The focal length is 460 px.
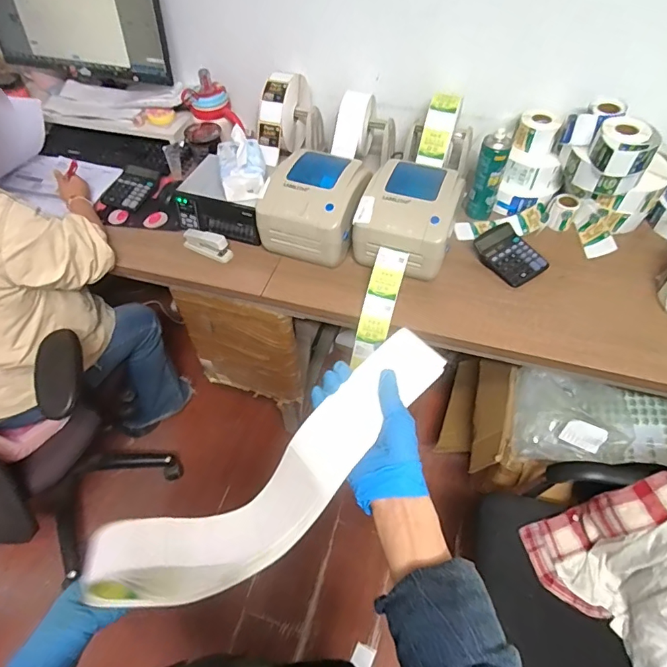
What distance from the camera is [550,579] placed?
0.954 meters

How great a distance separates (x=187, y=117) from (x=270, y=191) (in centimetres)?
52.6

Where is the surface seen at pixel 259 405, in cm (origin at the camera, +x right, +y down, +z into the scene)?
(-27.8, 27.1, 173.7)

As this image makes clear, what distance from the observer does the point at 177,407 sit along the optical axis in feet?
5.629

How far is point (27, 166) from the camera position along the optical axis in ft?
4.496

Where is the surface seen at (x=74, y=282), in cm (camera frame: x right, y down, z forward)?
(-57.7, -11.3, 103.3)

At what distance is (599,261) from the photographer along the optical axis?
1105mm

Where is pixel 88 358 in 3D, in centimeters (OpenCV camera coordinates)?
(-62.3, 6.4, 117.9)

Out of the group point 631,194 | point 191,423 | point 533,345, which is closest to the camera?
point 533,345

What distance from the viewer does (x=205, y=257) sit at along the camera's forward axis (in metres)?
1.139

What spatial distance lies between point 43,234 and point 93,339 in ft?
1.065

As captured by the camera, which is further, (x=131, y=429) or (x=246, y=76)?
(x=131, y=429)

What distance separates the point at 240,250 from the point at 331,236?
25.3 cm

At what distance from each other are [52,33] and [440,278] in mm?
1306

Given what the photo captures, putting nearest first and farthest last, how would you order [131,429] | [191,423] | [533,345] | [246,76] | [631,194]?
[533,345] → [631,194] → [246,76] → [131,429] → [191,423]

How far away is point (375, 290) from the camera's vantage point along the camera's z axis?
3.195ft

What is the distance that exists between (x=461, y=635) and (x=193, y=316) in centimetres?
107.4

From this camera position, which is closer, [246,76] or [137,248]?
[137,248]

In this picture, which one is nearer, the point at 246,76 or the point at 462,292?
the point at 462,292

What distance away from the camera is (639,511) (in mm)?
879

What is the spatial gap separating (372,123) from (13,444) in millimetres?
1204

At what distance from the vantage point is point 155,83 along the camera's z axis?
131.1cm

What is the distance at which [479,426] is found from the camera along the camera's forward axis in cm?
127.1
